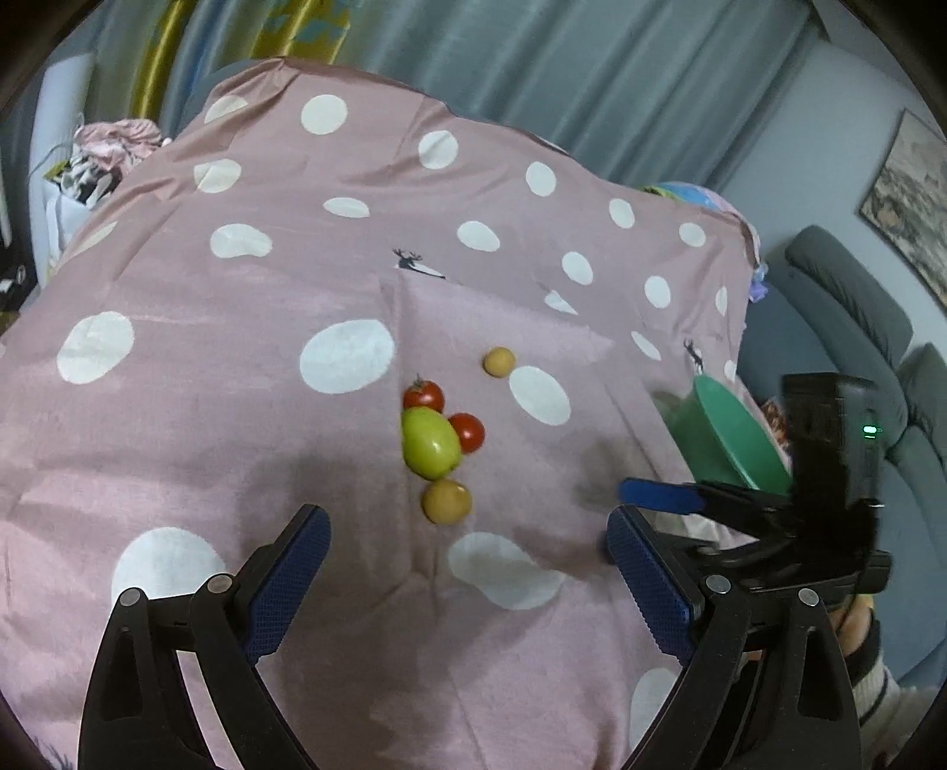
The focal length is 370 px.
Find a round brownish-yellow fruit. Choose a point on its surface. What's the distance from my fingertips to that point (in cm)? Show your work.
Where the fingertips would meet: pixel (469, 499), depth ~ 13.1 cm
Round brownish-yellow fruit: pixel (446, 502), depth ~ 19.8 cm
Ahead = object depth - fingertip depth = 19.8 - 13.1 = 6.7 cm
Right of the fingertips ~ -1.3 cm
Down from the fingertips ~ 2.0 cm
Distance = sqrt(ahead**2 + right**2 + down**2) = sqrt(6.7**2 + (-1.3)**2 + 2.0**2) = 7.1 cm
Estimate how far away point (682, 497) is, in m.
0.197
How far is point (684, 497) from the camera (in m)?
0.196
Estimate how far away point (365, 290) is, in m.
0.295
